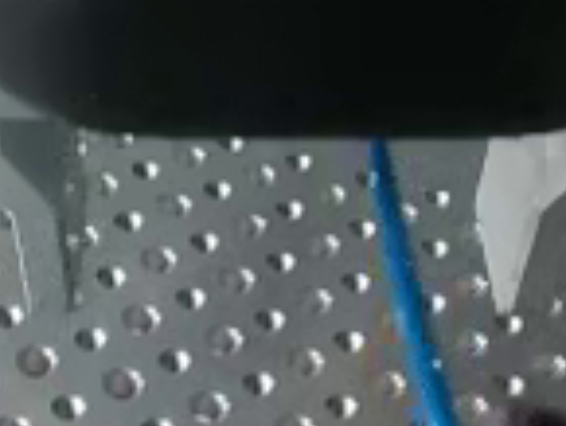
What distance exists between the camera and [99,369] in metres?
0.26

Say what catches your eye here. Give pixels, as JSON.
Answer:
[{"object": "blue cable", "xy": [407, 287]}]

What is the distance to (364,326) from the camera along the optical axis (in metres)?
0.29

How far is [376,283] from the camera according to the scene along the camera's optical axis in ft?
0.99

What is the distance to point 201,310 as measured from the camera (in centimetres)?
28.3

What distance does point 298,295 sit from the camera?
29.4 cm

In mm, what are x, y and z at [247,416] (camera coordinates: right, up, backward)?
(-8, -46, -265)

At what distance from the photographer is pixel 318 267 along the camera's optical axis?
30.2 centimetres

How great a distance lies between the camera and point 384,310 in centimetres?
29.8

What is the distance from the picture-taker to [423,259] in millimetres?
314
